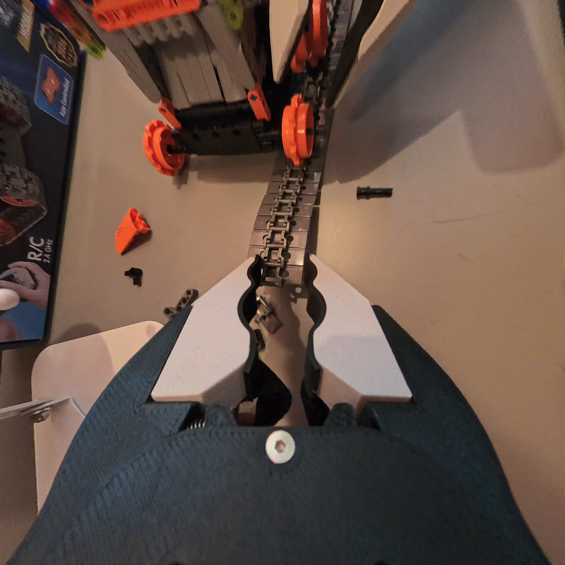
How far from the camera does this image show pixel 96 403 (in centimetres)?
6.1

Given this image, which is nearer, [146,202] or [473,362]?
[473,362]

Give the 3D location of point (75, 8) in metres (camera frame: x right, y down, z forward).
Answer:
(-0.099, -0.130, 0.113)

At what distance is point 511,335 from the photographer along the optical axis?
0.471 ft

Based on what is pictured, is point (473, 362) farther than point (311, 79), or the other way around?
point (311, 79)

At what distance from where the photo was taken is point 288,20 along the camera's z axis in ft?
0.32

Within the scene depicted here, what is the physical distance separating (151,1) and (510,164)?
216 mm

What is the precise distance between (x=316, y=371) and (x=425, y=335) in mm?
120

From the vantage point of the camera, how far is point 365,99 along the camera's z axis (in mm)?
180

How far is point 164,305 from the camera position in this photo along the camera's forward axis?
8.18 inches

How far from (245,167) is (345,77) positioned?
0.347ft

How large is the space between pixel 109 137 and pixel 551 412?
0.41 meters

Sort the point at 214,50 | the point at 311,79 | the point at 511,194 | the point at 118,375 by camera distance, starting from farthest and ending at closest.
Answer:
the point at 311,79, the point at 511,194, the point at 214,50, the point at 118,375

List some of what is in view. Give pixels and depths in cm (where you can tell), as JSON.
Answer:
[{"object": "dark blue toy box", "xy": [27, 189], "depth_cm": 21.8}, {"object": "small black connector", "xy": [134, 275], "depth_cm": 21.1}, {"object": "grey tread chain", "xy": [282, 220]}, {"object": "black pin", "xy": [374, 192], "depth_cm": 16.7}, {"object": "loose orange wedge brick", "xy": [131, 230], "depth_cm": 20.6}, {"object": "beige table", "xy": [428, 275], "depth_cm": 15.8}]

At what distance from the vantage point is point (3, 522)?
229 millimetres

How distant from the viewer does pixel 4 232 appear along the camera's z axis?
0.20 meters

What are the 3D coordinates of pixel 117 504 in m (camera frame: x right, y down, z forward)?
(-0.029, 0.039, 0.042)

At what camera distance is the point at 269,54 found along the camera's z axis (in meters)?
0.15
